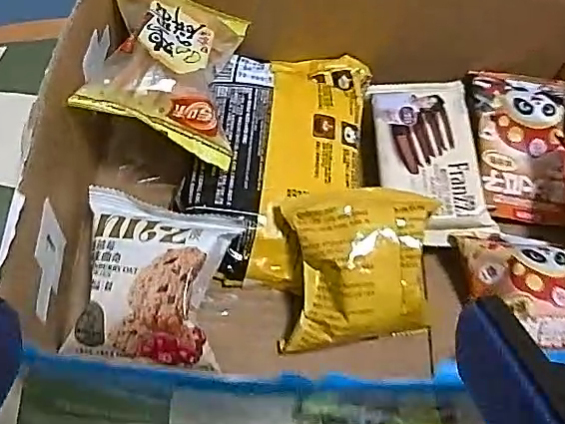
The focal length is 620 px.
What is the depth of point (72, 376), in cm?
19.8
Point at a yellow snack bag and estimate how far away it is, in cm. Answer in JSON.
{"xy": [361, 238], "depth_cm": 28.6}
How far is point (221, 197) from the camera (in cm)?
31.7
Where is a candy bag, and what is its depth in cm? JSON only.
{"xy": [157, 77], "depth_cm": 31.2}
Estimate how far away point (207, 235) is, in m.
0.293
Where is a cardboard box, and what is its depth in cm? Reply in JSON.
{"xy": [411, 18], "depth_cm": 37.8}
